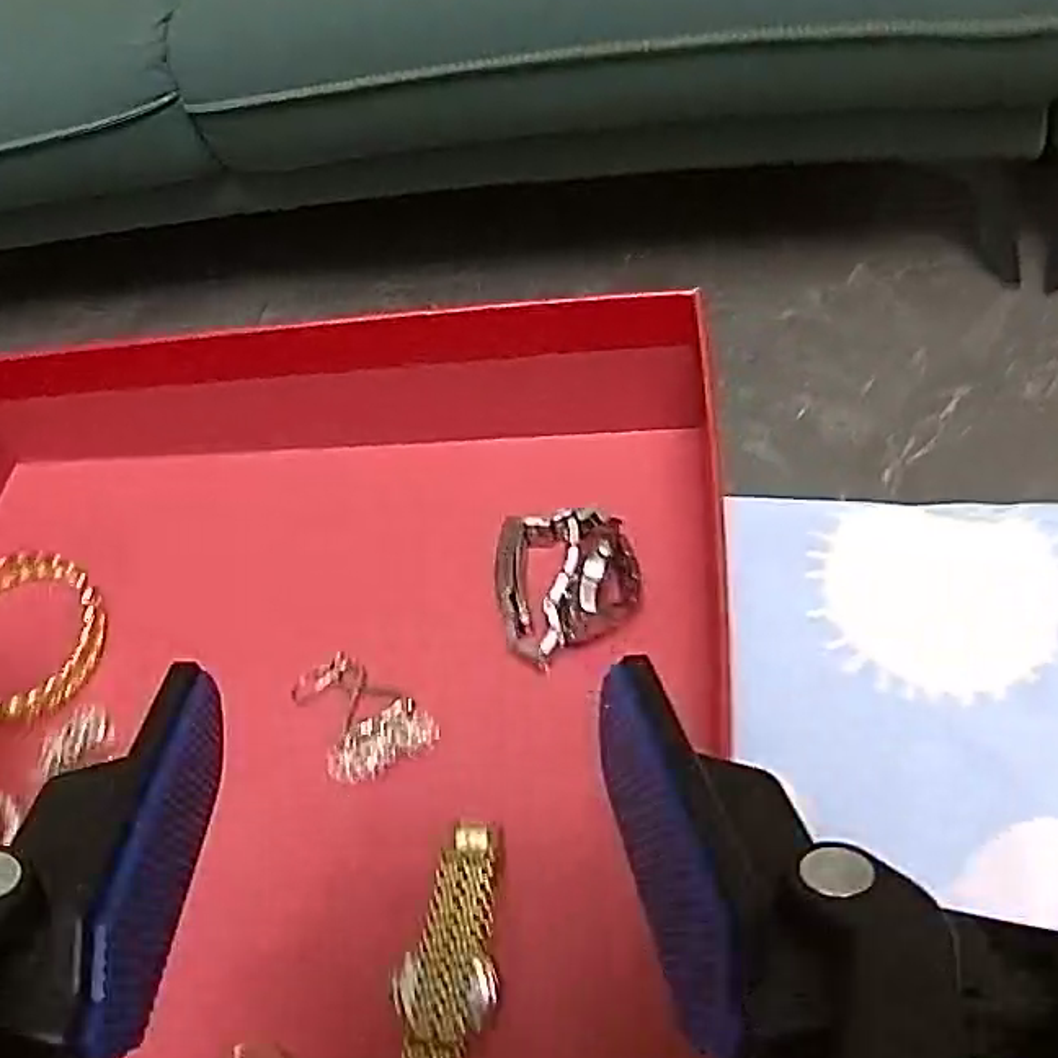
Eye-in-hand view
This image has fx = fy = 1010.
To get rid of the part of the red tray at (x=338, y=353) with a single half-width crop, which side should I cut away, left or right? Left.
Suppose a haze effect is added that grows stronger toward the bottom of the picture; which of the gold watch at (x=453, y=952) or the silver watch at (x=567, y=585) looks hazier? The gold watch.
